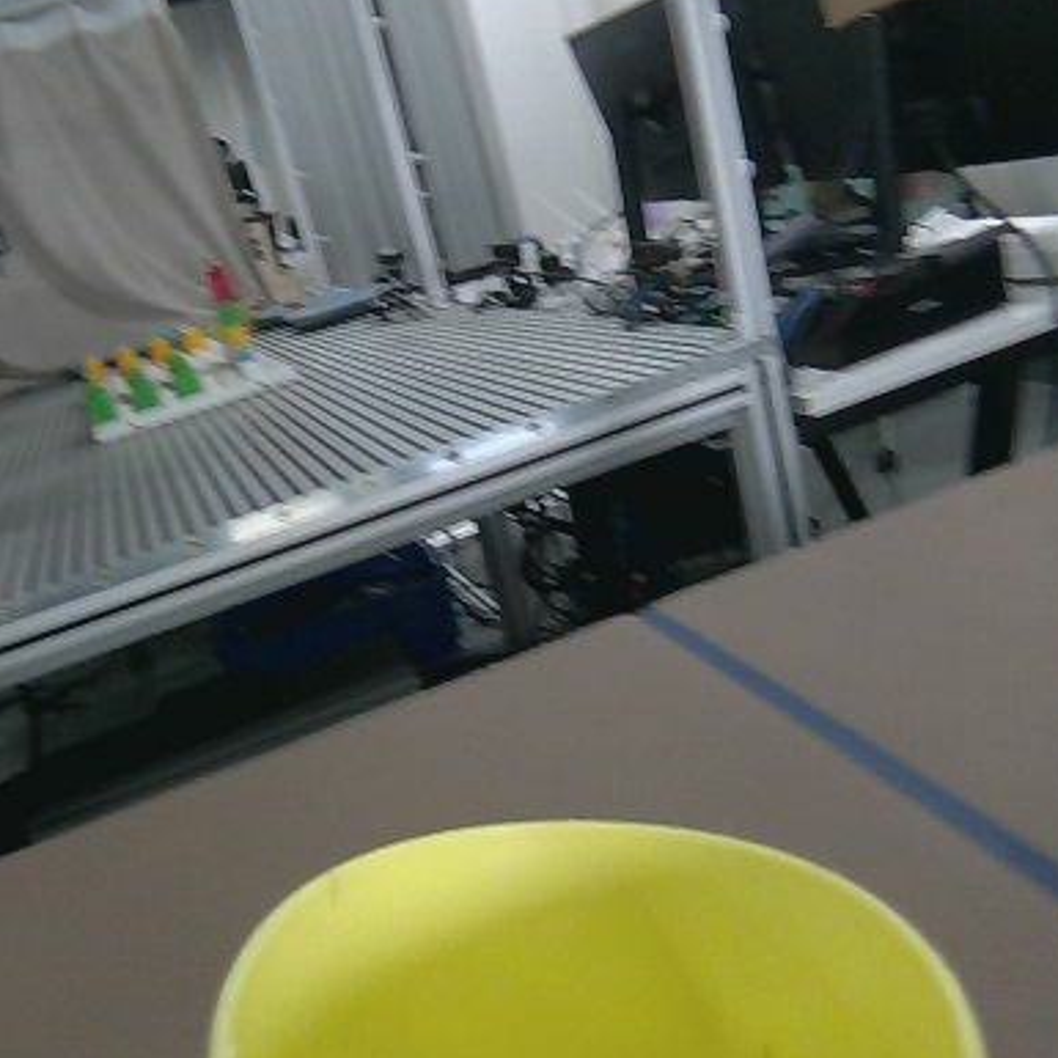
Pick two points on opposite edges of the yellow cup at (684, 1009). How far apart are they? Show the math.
True size ≈ 7.8 cm
Endpoints: (218, 1009), (971, 1009)
Size in pixels = 971 - 218 = 753 px
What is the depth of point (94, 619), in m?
0.925
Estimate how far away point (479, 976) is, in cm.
16.1
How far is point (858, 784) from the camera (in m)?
0.427
